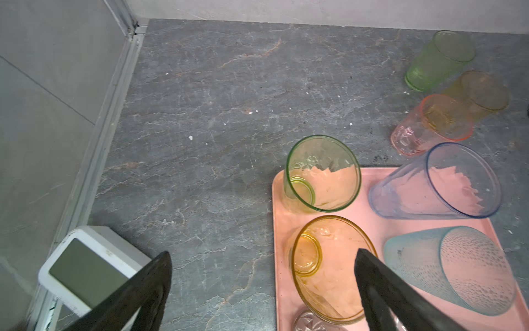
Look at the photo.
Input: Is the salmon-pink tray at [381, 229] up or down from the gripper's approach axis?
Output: down
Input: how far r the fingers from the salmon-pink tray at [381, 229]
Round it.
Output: roughly 31cm
